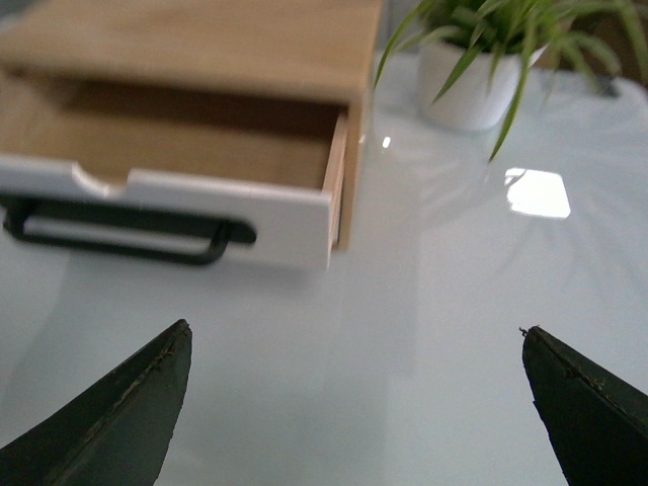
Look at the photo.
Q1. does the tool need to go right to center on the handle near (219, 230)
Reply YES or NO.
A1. NO.

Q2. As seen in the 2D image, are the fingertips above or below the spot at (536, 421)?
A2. Above.

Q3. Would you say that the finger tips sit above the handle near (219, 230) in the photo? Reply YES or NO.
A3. NO.

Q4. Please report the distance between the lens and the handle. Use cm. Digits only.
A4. 27.8

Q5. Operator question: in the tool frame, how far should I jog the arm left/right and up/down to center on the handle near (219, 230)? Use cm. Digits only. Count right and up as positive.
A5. -8.1, -5.9

